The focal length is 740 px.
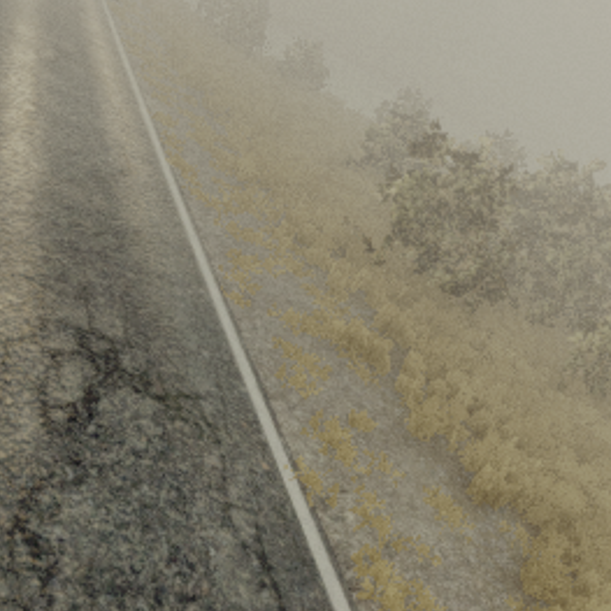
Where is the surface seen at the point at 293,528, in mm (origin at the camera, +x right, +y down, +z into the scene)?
(-78, 1948, 6474)

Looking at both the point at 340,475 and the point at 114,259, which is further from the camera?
the point at 114,259

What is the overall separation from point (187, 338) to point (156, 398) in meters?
1.45

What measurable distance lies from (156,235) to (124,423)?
466cm

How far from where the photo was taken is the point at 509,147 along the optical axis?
27.9 metres

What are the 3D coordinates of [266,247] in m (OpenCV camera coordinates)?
(-0.63, -0.99, 12.97)

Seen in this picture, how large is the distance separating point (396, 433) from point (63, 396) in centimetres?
426

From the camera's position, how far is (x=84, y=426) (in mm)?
6323

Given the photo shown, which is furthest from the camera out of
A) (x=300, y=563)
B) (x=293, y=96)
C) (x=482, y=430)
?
(x=293, y=96)

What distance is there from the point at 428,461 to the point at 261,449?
2.60 m

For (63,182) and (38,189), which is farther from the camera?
(63,182)

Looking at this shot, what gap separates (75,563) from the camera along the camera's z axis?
504 cm

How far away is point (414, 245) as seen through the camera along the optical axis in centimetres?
1505

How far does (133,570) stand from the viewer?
17.1ft

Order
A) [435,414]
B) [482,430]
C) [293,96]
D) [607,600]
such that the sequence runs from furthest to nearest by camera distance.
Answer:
[293,96] → [482,430] → [435,414] → [607,600]

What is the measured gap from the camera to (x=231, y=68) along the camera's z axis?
27.7 metres

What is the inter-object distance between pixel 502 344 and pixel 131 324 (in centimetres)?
803

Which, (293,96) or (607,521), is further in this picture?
(293,96)

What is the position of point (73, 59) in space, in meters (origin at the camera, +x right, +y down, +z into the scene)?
(-5.25, -5.64, 17.62)

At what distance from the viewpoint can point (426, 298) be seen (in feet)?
45.5

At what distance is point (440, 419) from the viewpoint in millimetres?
9812

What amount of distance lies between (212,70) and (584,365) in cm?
1783
